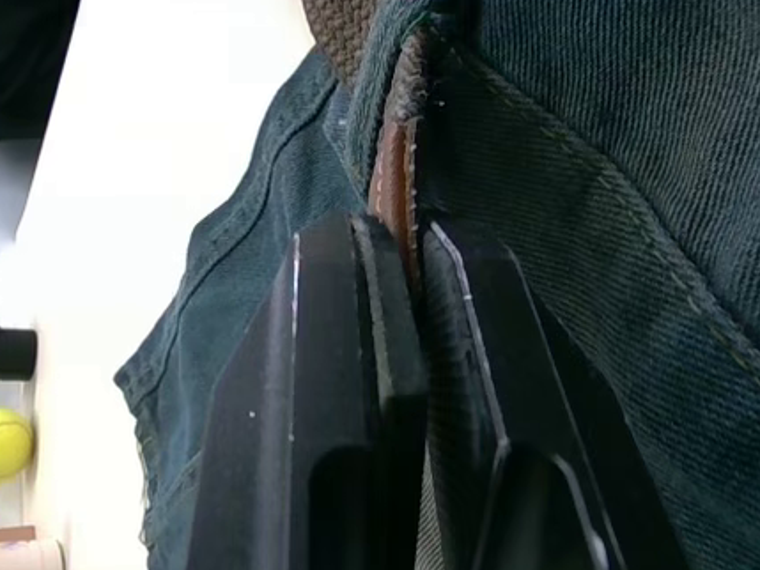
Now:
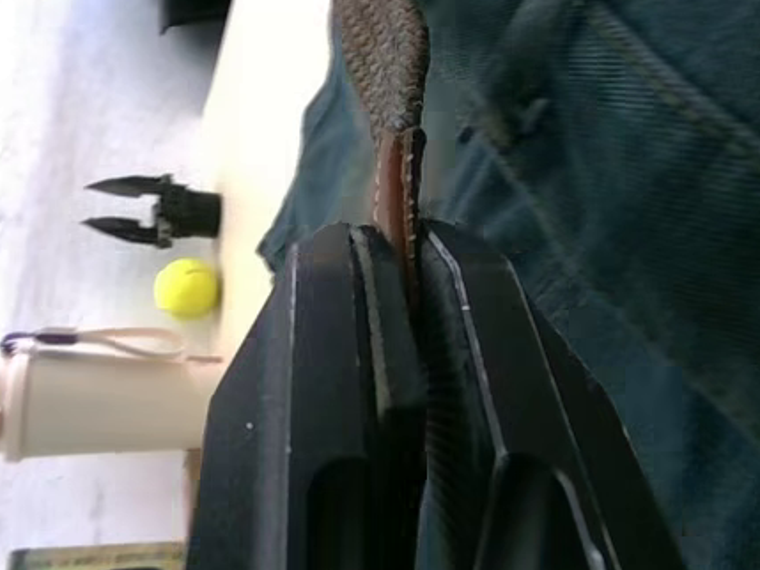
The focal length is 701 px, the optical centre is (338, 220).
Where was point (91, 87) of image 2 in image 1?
out of view
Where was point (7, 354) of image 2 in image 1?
out of view
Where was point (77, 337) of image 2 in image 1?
out of view
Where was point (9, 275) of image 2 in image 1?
out of view
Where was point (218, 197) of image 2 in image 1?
[34, 334]
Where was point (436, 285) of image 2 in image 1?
on the gripper
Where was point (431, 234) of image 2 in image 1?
on the gripper
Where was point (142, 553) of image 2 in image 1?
out of view
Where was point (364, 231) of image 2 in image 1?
on the gripper
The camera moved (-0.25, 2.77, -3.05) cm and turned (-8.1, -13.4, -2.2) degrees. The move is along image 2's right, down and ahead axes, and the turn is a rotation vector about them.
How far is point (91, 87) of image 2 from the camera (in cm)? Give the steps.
Same point in image 1: out of view, so can't triangulate
Depth by eye ≈ 90.5 cm
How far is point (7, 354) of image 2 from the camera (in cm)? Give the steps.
Same point in image 1: out of view, so can't triangulate
Depth by eye ≈ 52.7 cm
